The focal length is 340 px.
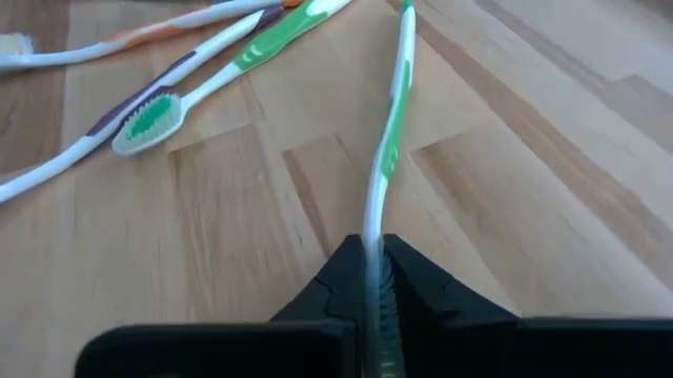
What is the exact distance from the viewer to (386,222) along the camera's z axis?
10.2cm

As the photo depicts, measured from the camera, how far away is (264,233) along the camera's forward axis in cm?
10.2

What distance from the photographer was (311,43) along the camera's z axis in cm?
14.8

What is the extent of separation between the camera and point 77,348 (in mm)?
90

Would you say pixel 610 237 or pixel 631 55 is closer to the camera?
pixel 610 237

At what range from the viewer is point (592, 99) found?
0.410ft

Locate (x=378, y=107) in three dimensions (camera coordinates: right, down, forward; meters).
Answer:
(0.013, -0.030, 0.127)

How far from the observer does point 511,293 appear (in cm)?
9.2

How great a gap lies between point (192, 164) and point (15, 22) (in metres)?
0.138

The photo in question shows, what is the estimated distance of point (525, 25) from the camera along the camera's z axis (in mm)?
148

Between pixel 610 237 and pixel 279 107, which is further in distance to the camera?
pixel 279 107

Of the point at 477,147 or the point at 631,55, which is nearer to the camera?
the point at 477,147

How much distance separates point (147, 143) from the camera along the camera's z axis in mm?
117

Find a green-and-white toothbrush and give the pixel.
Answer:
[388,147]

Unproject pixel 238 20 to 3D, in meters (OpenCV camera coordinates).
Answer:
(-0.050, -0.080, 0.159)

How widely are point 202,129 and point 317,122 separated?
43mm

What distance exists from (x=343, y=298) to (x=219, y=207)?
0.195ft

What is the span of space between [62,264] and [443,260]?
0.365 ft
